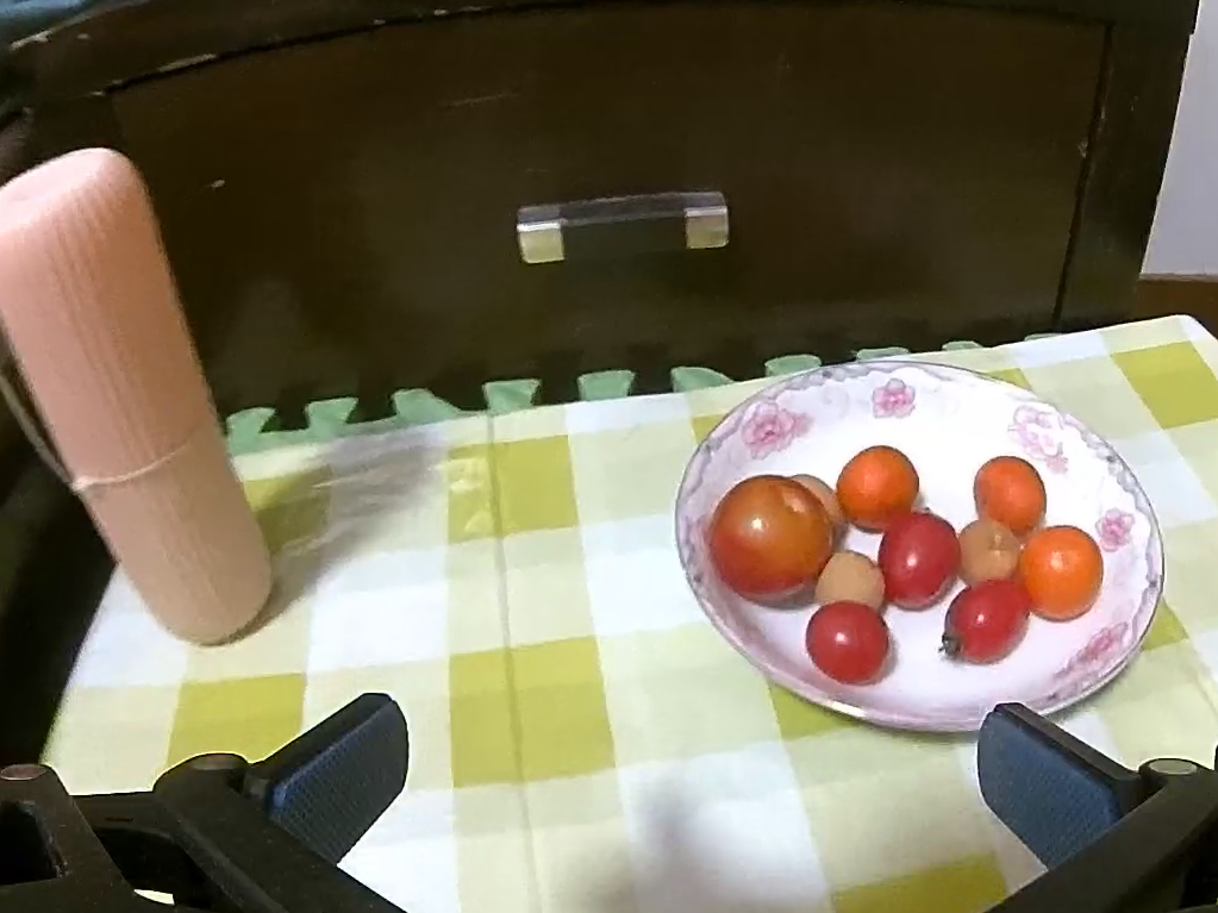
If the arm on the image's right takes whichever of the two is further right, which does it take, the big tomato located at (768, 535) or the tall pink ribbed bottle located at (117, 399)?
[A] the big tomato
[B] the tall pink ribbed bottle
[A] the big tomato
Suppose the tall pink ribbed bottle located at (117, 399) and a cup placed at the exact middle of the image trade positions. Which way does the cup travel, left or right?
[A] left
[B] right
[A] left
